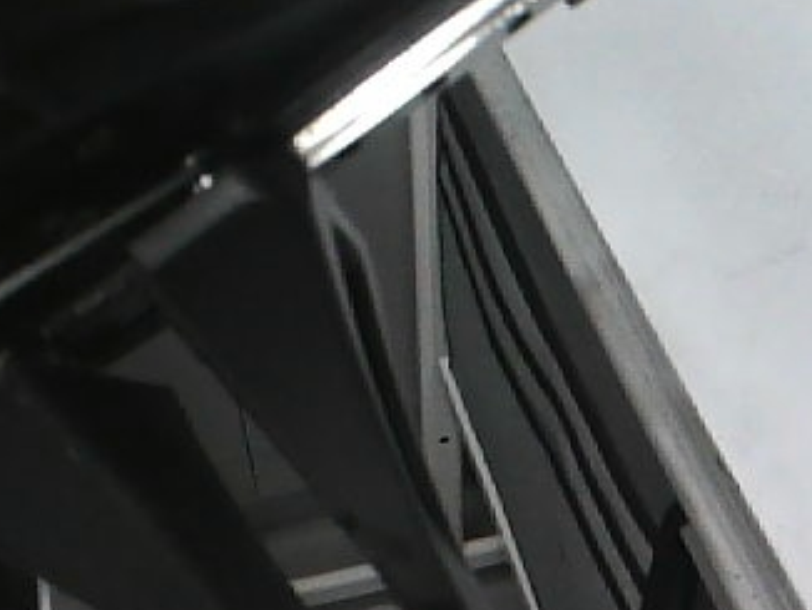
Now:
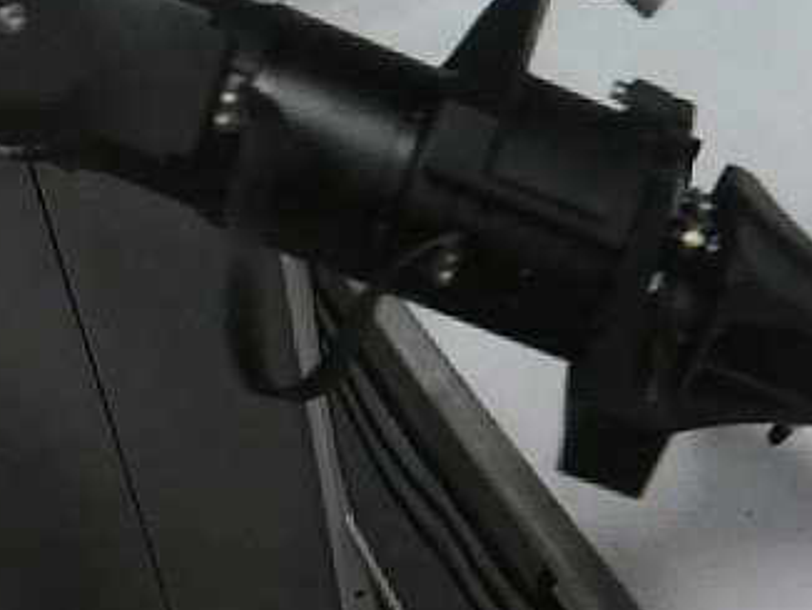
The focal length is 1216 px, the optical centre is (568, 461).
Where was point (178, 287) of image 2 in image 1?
hidden
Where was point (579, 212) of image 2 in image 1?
moved
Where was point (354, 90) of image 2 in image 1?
moved
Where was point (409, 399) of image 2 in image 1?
[537, 262]
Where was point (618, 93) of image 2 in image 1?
moved
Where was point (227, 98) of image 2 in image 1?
moved
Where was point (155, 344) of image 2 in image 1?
hidden
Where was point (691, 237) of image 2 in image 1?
moved
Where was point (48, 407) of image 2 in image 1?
hidden
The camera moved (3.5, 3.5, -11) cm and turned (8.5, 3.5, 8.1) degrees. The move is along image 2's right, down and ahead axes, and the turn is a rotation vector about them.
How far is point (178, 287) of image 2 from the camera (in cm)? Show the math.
Same point in image 1: hidden, so can't triangulate
Depth ~ 102.8 cm
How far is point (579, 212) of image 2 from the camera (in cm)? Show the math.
Same point in image 1: it moved, so can't triangulate
Depth ~ 27.0 cm
